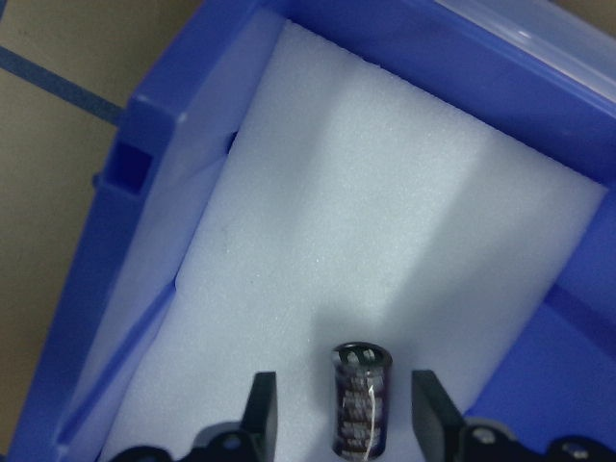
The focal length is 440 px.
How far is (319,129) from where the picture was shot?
0.22 meters

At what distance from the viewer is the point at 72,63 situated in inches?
9.12

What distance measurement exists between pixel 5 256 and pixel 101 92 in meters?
0.11

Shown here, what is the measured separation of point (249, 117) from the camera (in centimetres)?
21.8

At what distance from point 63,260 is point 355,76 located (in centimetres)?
19.2

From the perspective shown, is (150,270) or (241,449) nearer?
(241,449)

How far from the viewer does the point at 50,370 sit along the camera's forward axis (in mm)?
144

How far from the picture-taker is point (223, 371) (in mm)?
248

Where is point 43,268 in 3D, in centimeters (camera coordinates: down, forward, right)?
(2.3, 25.9, -15.8)

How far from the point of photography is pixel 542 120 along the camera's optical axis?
19.4cm

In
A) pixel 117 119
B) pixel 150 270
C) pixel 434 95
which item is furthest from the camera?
pixel 117 119

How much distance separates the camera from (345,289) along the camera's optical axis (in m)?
0.24

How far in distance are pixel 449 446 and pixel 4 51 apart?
270 millimetres

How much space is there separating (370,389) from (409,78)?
0.15 metres

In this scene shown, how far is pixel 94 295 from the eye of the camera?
0.451 ft

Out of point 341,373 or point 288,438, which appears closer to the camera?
point 341,373

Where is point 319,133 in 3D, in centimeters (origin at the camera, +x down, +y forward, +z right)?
(-4.7, 22.0, 0.3)

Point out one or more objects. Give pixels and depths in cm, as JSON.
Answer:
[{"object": "blue plastic bin", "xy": [153, 163], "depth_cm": 12.8}, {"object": "small black cylindrical capacitor", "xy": [361, 399], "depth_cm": 21.7}]
